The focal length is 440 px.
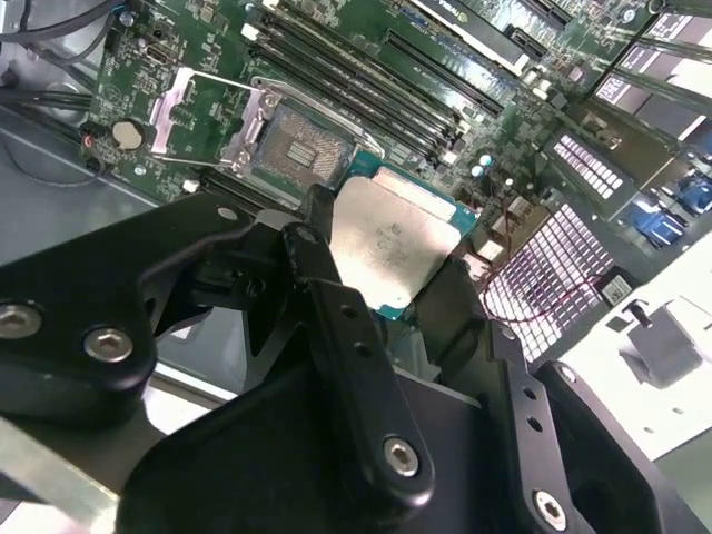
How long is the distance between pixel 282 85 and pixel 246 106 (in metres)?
0.028

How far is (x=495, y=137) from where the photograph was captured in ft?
1.005

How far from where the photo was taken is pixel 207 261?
97mm

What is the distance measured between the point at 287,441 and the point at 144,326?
1.09 inches

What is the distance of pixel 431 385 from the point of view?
0.297 feet

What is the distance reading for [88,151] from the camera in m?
0.321

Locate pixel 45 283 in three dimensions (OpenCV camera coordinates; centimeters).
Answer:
(-4.6, 0.3, 6.5)

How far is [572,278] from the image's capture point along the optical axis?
24.7 cm

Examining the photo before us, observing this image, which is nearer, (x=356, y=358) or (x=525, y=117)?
(x=356, y=358)

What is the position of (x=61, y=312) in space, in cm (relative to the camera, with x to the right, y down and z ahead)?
(-4.1, 0.7, 6.2)

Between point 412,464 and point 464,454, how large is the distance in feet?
0.066

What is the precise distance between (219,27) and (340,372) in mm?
277

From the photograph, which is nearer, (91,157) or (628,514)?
(628,514)

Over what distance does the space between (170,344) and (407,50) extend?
226 mm

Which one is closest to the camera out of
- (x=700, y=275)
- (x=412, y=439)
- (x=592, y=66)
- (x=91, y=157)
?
(x=412, y=439)

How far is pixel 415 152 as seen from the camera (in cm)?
31.4

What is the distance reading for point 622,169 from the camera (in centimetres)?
22.5

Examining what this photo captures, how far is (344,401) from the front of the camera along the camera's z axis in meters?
0.067

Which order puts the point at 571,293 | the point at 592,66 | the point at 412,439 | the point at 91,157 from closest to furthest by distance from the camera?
the point at 412,439
the point at 571,293
the point at 592,66
the point at 91,157

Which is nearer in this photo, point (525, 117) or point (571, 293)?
point (571, 293)

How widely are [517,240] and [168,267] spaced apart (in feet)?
0.922

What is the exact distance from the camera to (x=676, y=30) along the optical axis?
268mm

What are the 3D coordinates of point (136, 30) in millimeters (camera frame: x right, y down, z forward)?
(-139, -150, 278)
